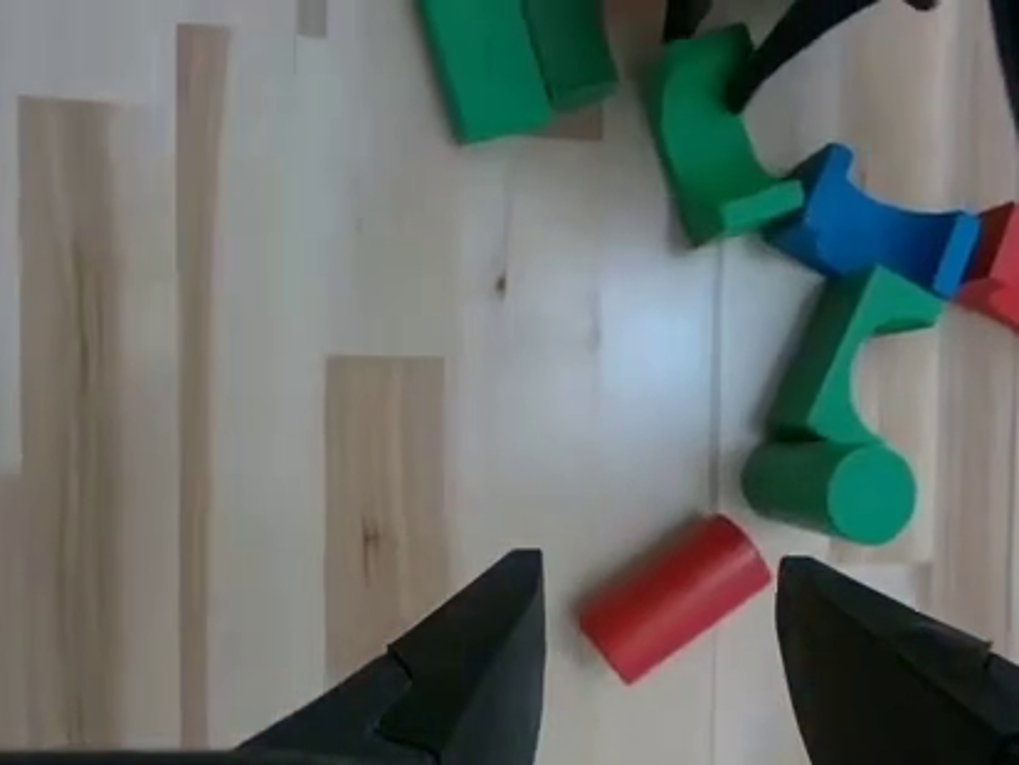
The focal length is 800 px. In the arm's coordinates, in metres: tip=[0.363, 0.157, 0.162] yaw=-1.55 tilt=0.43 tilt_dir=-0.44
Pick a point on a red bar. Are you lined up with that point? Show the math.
Red bar: at (655, 613)
Going straight down, the gripper lands at: (537, 512)
Offset right in the image ≈ 0.034 m
Offset up in the image ≈ -0.031 m
Image right, in the arm's axes = (cos(yaw), sin(yaw)) = (cos(-1.55), sin(-1.55)) = (0.021, -1.000)
Image up, in the arm's axes = (-sin(yaw), cos(yaw)) = (1.000, 0.021)
Move = offset right × image right + offset up × image up = 0.034 × (0.021, -1.000) + (-0.031) × (1.000, 0.021) = (-0.030, -0.035) m
Goal = tip + move = (0.363, 0.157) + (-0.030, -0.035) = (0.333, 0.122) m
Distance to move = √((-0.030)² + (-0.035)²) = 0.046 m
Lined up (within 0.02 m)? 0.046 ≥ 0.02, so no
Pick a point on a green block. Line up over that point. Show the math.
Green block: at (872, 304)
Going straight down, the gripper lands at: (537, 512)
Offset right in the image ≈ 0.106 m
Offset up in the image ≈ 0.069 m
Image right, in the arm's axes = (cos(yaw), sin(yaw)) = (cos(-1.55), sin(-1.55)) = (0.021, -1.000)
Image up, in the arm's axes = (-sin(yaw), cos(yaw)) = (1.000, 0.021)
Move = offset right × image right + offset up × image up = 0.106 × (0.021, -1.000) + 0.069 × (1.000, 0.021) = (0.071, -0.105) m
Goal = tip + move = (0.363, 0.157) + (0.071, -0.105) = (0.434, 0.052) m
Distance to move = √(0.071² + (-0.105)²) = 0.127 m
Lined up already (within 0.02 m)? 0.127 ≥ 0.02, so no
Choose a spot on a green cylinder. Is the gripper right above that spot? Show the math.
Green cylinder: at (835, 489)
Going straight down, the gripper lands at: (537, 512)
Offset right in the image ≈ 0.078 m
Offset up in the image ≈ 0.009 m
Image right, in the arm's axes = (cos(yaw), sin(yaw)) = (cos(-1.55), sin(-1.55)) = (0.021, -1.000)
Image up, in the arm's axes = (-sin(yaw), cos(yaw)) = (1.000, 0.021)
Move = offset right × image right + offset up × image up = 0.078 × (0.021, -1.000) + 0.009 × (1.000, 0.021) = (0.011, -0.078) m
Goal = tip + move = (0.363, 0.157) + (0.011, -0.078) = (0.374, 0.079) m
Distance to move = √(0.011² + (-0.078)²) = 0.079 m
Lined up (within 0.02 m)? 0.079 ≥ 0.02, so no
